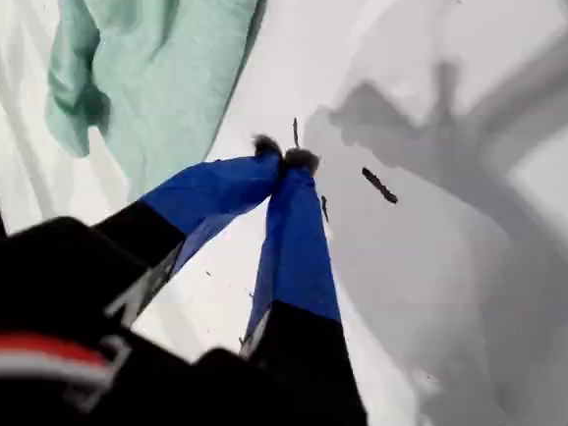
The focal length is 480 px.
Question: From this vantage point, how far off is the spot at (186, 312)?
Answer: 27.4 cm

Question: I'm trying to figure out if the spot at (170, 0) or the spot at (418, 46) is closer to the camera. Which?
Answer: The spot at (418, 46)

Question: From where this photo was taken, how far away is the spot at (488, 194)?
Answer: 13.6 cm

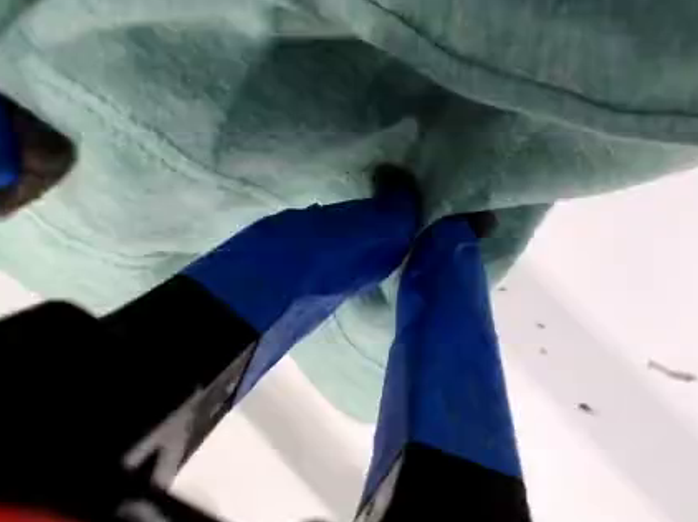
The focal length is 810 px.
Question: From this vantage point, how far off is the spot at (611, 479)?
Answer: 25.1 cm

Question: From where this photo was taken, how far away is the spot at (538, 296)?
Answer: 23.4 cm

